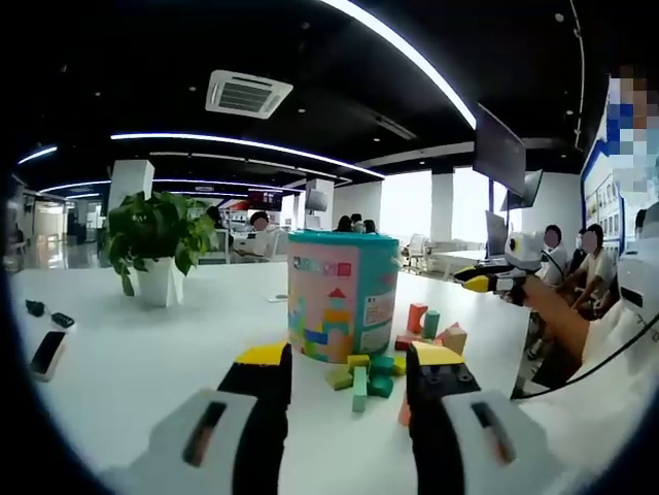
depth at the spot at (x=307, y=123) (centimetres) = 343.5
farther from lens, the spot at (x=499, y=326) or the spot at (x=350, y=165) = spot at (x=350, y=165)
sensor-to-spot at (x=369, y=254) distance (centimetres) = 30.0
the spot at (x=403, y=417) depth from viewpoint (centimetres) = 18.6
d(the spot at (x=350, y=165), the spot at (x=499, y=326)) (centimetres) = 526.5
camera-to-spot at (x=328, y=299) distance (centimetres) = 30.6
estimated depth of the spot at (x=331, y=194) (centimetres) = 636.4
